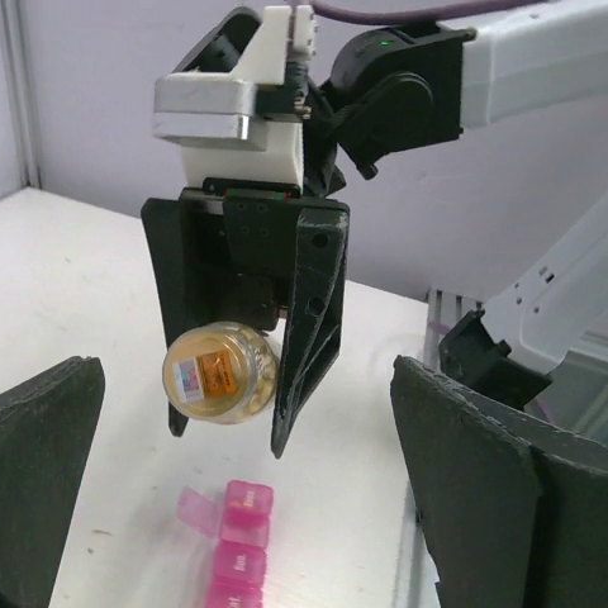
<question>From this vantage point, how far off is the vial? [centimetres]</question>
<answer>20.8cm, roughly.</answer>
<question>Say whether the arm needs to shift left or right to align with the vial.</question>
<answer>Left.</answer>
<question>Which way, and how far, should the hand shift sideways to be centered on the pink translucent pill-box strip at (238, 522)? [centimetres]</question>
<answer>Just about 0.5cm left.</answer>
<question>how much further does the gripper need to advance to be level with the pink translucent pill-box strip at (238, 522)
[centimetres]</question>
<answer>Around 4.0cm to go.</answer>
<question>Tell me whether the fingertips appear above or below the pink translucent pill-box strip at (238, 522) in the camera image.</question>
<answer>The fingertips appear above the pink translucent pill-box strip at (238, 522) in the camera image.</answer>
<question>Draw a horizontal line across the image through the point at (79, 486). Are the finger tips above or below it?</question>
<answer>The finger tips appear above the point at (79, 486) in the image.</answer>
